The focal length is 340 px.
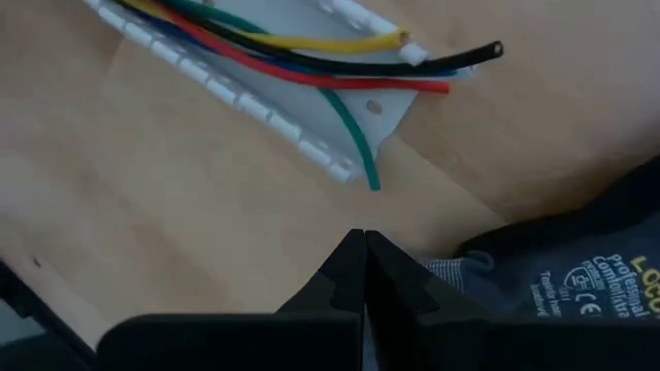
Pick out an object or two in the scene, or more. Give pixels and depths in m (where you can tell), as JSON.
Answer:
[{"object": "cables", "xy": [309, 62]}, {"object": "dark glove", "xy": [578, 278], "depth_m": 0.125}]

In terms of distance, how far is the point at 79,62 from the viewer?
207 millimetres

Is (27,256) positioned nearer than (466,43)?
No

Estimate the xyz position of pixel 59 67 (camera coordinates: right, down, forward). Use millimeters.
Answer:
(-177, -77, 214)

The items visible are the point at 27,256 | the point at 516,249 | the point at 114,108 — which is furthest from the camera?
the point at 27,256

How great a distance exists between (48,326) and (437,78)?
1.066ft

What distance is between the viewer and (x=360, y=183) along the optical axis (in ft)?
0.536

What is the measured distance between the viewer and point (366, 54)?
0.152 meters

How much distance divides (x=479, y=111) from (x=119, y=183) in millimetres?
212

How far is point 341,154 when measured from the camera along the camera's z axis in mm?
164

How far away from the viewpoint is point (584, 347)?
3.6cm

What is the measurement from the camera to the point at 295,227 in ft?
0.584

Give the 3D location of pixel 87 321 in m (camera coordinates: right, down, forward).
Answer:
(-0.181, 0.098, 0.243)

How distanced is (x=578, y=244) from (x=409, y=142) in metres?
0.077

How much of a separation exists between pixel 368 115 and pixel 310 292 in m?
0.108

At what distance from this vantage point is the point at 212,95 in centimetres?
18.1

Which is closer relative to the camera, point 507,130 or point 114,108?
point 507,130

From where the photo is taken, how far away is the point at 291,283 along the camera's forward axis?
0.604ft
